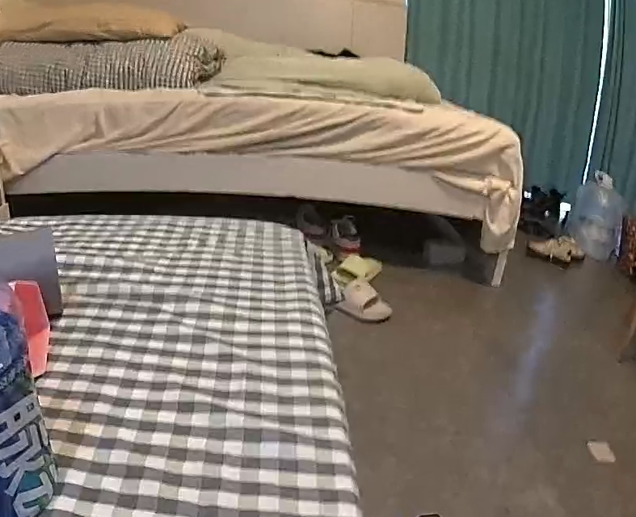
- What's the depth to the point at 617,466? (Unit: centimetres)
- 103.4 cm
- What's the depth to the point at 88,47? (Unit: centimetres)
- 164.7 cm
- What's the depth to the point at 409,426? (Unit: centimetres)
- 107.5 cm
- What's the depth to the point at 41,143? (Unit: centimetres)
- 150.8 cm
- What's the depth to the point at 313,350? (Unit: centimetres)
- 35.7 cm
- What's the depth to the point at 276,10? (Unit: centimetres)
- 282.7 cm
